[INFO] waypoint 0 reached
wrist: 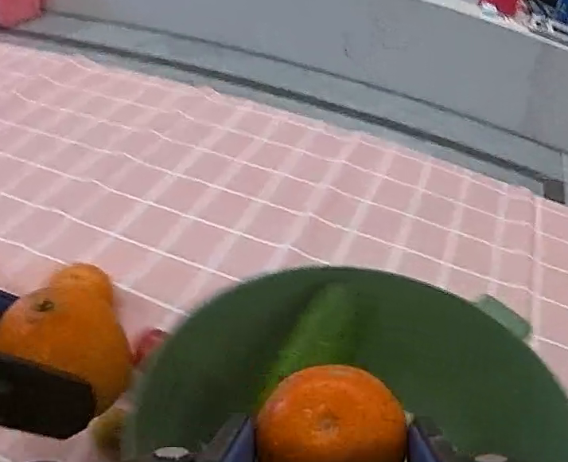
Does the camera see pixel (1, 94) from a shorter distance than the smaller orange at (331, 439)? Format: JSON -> {"result": false}
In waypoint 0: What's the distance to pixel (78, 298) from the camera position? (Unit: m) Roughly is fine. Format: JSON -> {"result_m": 0.16}
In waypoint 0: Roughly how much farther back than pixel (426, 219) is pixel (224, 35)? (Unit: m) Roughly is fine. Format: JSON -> {"result_m": 1.34}
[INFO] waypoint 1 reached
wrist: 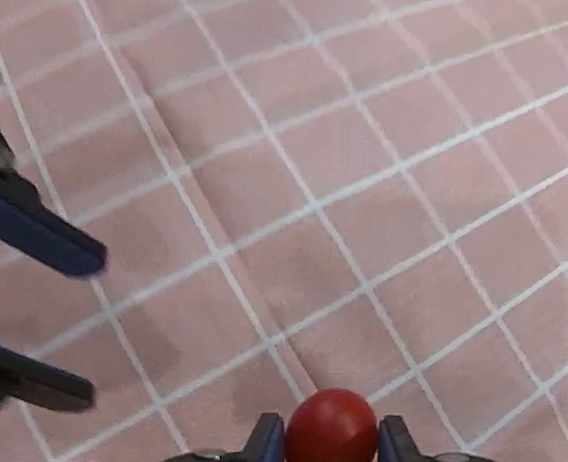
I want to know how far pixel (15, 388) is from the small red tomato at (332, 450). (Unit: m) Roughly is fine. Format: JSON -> {"result_m": 0.08}
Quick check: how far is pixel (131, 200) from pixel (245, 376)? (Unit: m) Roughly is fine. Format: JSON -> {"result_m": 0.08}
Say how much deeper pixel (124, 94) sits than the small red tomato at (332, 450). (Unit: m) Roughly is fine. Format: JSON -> {"result_m": 0.11}
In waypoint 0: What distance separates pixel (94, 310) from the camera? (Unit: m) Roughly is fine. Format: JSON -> {"result_m": 0.16}
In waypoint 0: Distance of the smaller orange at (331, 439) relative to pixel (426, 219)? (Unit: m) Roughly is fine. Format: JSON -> {"result_m": 0.38}
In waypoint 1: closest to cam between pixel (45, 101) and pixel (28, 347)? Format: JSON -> {"result": "pixel (28, 347)"}
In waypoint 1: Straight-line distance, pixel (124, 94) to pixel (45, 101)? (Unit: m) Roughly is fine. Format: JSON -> {"result_m": 0.04}
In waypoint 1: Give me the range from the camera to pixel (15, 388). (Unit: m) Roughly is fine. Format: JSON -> {"result_m": 0.14}
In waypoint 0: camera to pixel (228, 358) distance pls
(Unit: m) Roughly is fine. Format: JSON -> {"result_m": 0.28}
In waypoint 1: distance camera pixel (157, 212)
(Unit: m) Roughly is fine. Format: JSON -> {"result_m": 0.24}
